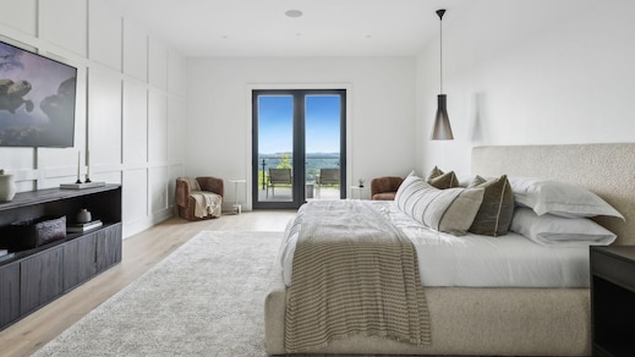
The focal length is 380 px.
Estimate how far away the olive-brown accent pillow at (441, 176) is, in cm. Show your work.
Opposite edges: (429, 176), (459, 183)
Actual span ≈ 26.3 cm
Span in pixels = sqrt((459 - 429)^2 + (183 - 176)^2) = 31 px
Distance = focal length * actual span / span in pixels = 380 * 26.3 / 31 = 322.4 cm
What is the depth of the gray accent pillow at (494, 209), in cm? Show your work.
Opposite edges: (502, 175), (501, 235)
Actual span ≈ 36.8 cm
Span in pixels = sqrt((502 - 501)^2 + (235 - 175)^2) = 60 px
Distance = focal length * actual span / span in pixels = 380 * 36.8 / 60 = 233.1 cm
